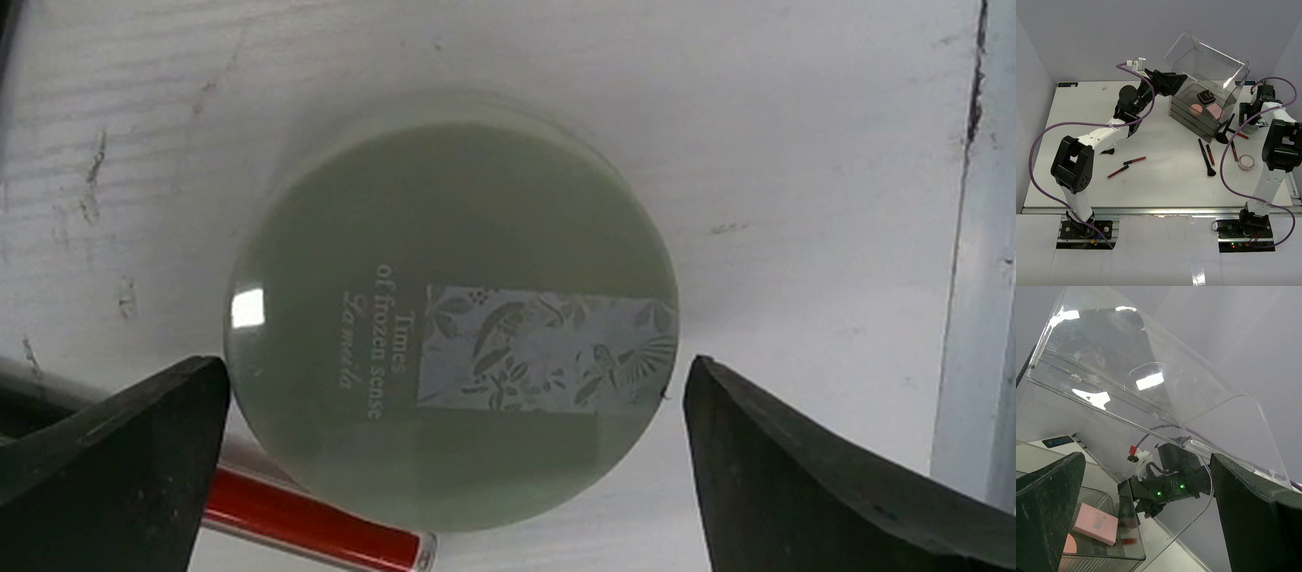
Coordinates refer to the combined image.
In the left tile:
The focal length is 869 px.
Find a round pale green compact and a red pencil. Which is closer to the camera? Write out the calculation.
Round pale green compact: at (452, 307), depth ≈ 13.5 cm
Red pencil: at (317, 528), depth ≈ 17.6 cm
Comparison: 13.5 < 17.6
Closer: round pale green compact
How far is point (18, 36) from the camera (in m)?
0.14
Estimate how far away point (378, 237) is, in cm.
13.1
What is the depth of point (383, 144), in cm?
12.7
